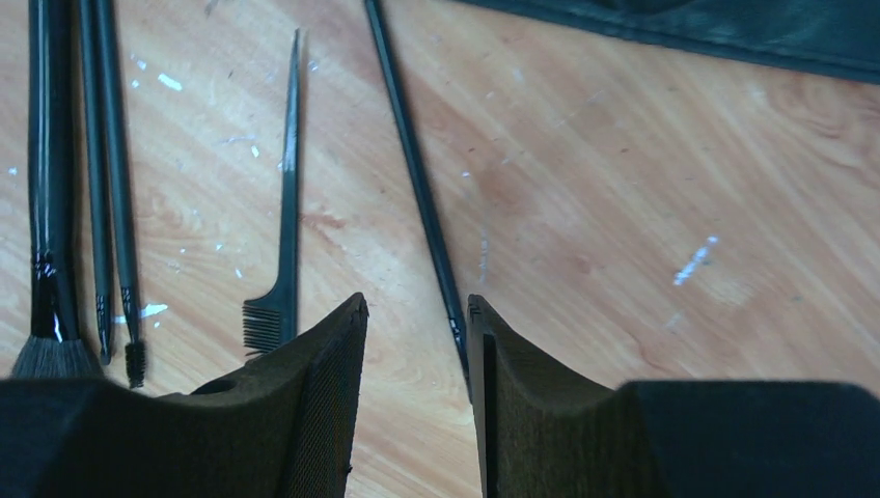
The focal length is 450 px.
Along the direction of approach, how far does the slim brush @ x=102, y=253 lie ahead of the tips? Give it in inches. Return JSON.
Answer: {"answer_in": 1.4}
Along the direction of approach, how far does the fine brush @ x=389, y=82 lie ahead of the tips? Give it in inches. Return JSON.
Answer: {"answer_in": 2.7}
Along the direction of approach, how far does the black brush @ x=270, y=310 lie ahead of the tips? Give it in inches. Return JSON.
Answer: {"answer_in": 1.0}
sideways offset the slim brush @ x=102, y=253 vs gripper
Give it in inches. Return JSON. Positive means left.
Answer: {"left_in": 5.3}
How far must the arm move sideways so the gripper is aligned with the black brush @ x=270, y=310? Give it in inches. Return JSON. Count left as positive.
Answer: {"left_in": 2.7}
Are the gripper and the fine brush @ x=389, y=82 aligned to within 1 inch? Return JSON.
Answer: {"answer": false}
